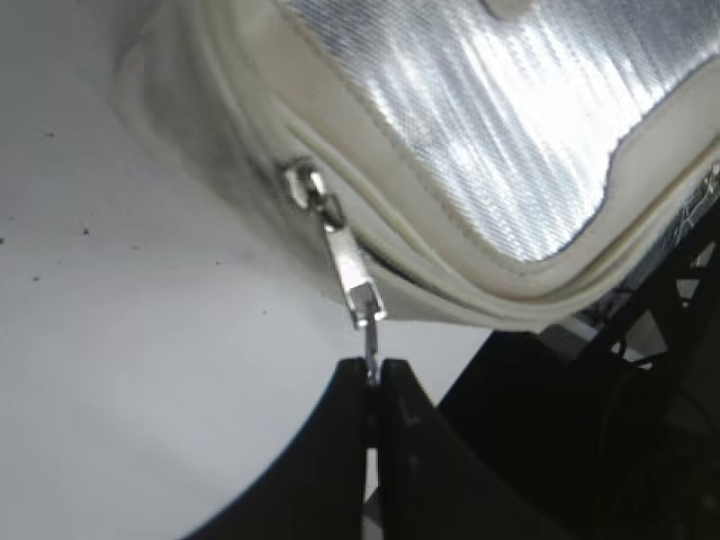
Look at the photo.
- Report the depth value at the spot at pixel (687, 192). (Unit: centimeters) Just the number.
= 17.0
- How far does the camera sit from the spot at pixel (3, 326) (centimeters)? Just the number.
= 20.9
- Estimate the true distance between the spot at pixel (511, 45) and the spot at pixel (565, 272). (Unit: centimeters) Just the number.
= 6.2
- Compute the norm of the vector from the spot at pixel (565, 212) to the spot at pixel (336, 88). (Unit: centimeters) Just the number.
= 7.5
- Does the spot at pixel (565, 212) or the spot at pixel (336, 88) sit farther from the camera?
= spot at pixel (565, 212)
